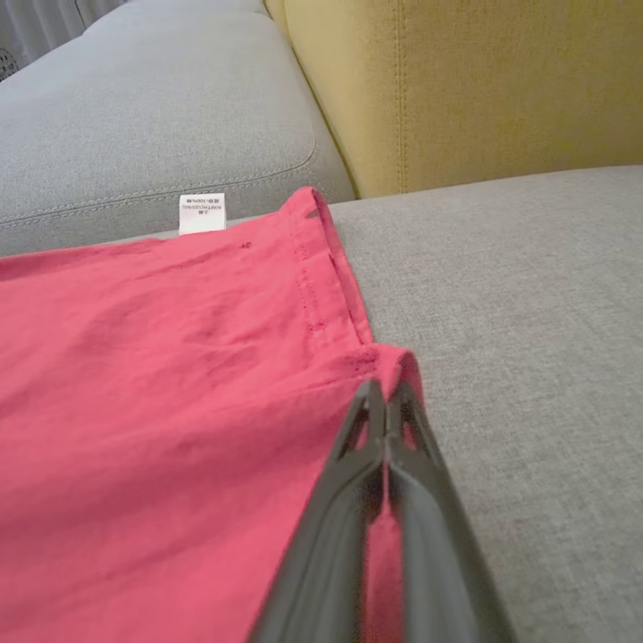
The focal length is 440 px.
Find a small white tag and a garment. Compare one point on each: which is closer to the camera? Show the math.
Small white tag: pixel (196, 202), depth ≈ 26.7 cm
Garment: pixel (84, 398), depth ≈ 14.7 cm
Compare the depths: 14.7 < 26.7
Answer: garment
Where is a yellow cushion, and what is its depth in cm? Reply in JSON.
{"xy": [493, 87], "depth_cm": 35.5}
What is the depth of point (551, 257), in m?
0.22
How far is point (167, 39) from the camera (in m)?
0.84
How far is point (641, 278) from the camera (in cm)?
20.3
